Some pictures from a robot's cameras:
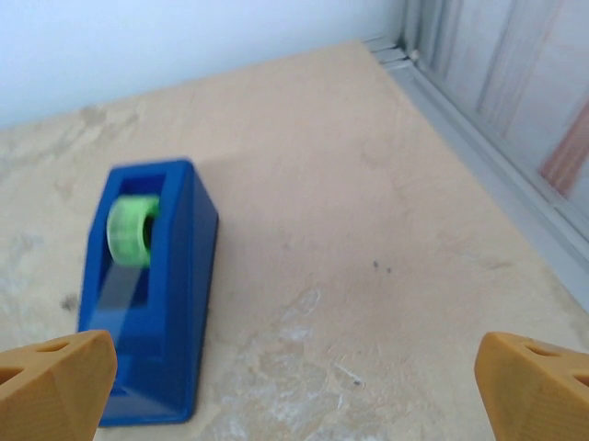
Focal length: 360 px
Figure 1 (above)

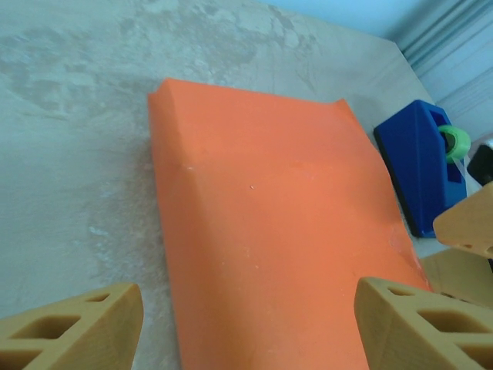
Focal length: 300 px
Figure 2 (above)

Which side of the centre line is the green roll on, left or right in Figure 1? Left.
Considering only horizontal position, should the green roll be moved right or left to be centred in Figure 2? Left.
